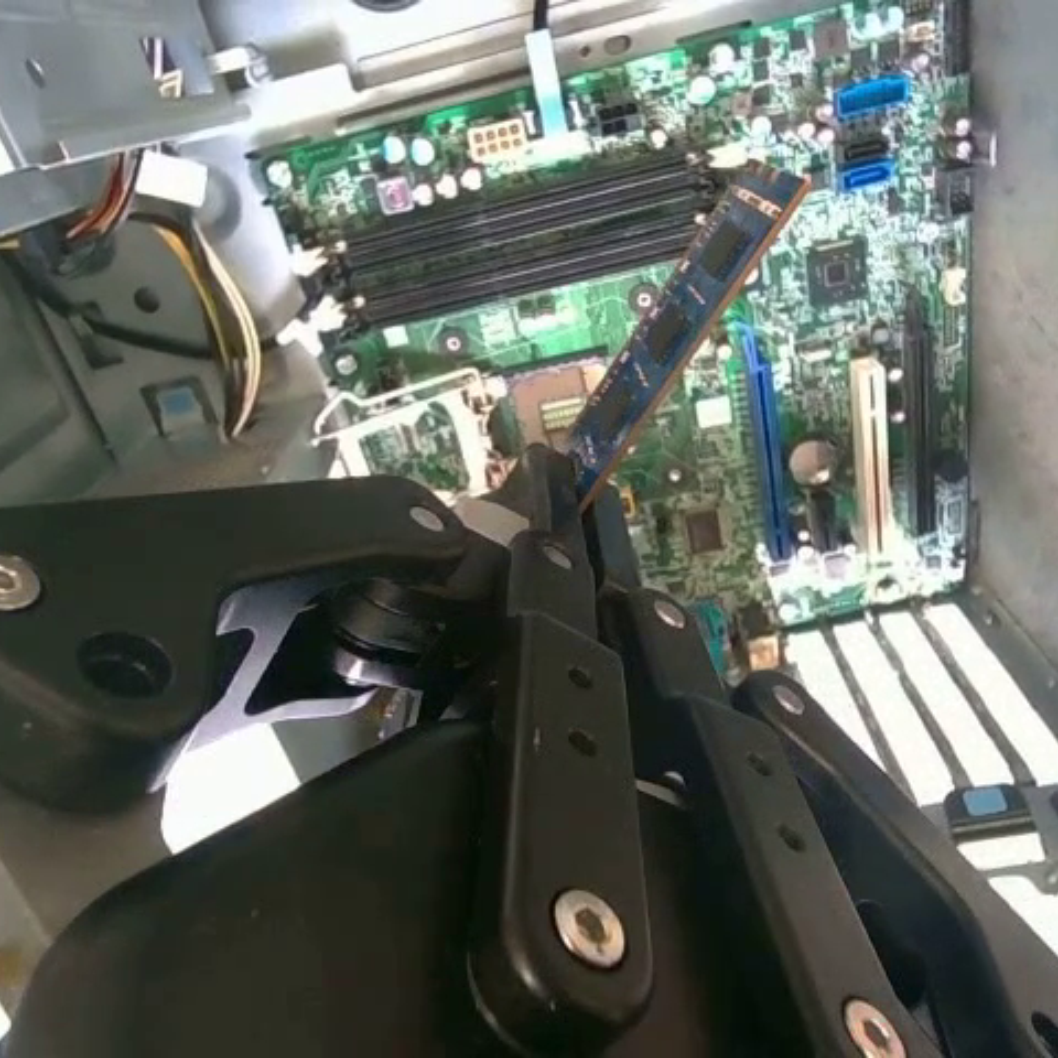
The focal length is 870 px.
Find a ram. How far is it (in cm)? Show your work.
Position in the image: (679, 333)
Opposite edges: (580, 470), (777, 170)
Apparent size = sqrt((777 - 580)^2 + (470 - 170)^2) = 359 px
Real size: about 5.8 cm
Depth = focal length * real size / apparent size = 870 * 5.8 / 359 = 14.1 cm
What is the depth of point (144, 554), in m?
0.081
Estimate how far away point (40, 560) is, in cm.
7.3
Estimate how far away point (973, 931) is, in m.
0.084
